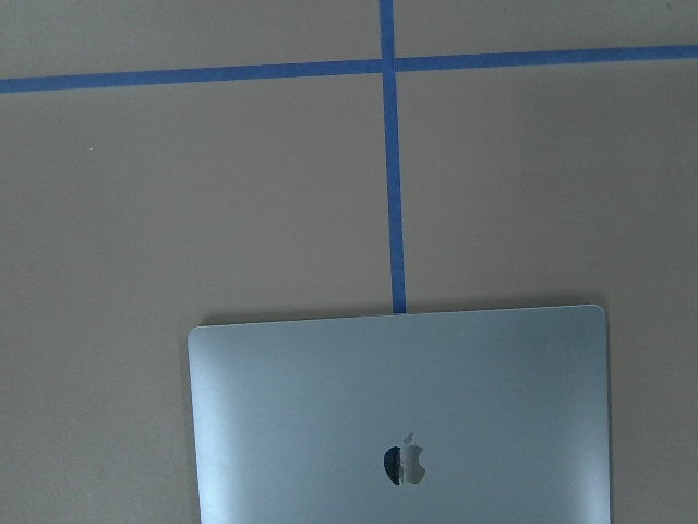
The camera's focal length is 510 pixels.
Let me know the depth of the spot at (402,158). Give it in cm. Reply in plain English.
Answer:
I'd say 37.3 cm.
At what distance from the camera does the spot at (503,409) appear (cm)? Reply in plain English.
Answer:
Depth: 37.3 cm.
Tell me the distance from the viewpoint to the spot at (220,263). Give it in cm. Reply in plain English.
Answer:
Close to 37.8 cm.
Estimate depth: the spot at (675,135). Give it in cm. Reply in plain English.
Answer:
Maybe 37.0 cm.
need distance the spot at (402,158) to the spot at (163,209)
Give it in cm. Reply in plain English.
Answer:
That's roughly 18.2 cm.
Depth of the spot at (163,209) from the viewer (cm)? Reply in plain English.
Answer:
Roughly 37.6 cm.
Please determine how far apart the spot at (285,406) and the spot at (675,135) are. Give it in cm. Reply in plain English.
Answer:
Approximately 34.9 cm.
